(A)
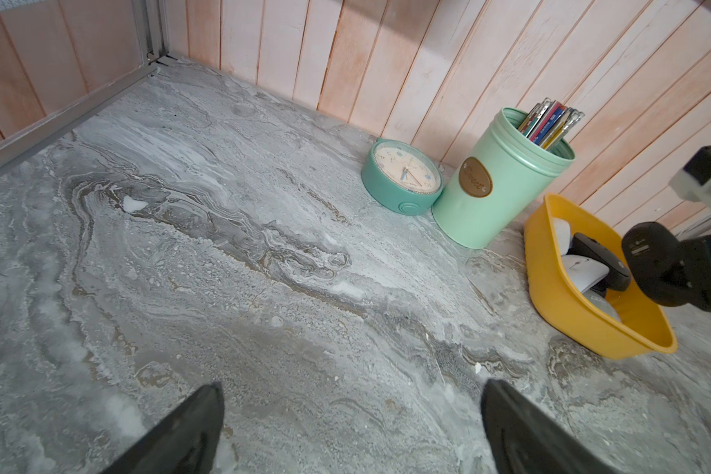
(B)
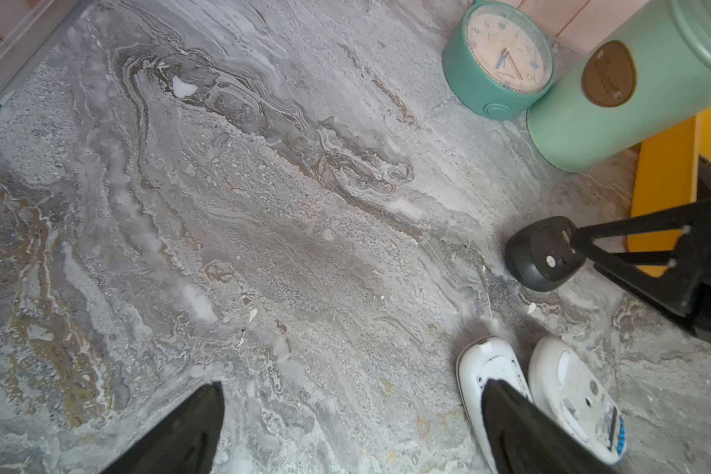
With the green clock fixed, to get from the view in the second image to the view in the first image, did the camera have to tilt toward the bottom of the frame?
no
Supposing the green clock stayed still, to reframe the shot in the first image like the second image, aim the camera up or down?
down
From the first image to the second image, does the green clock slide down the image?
no
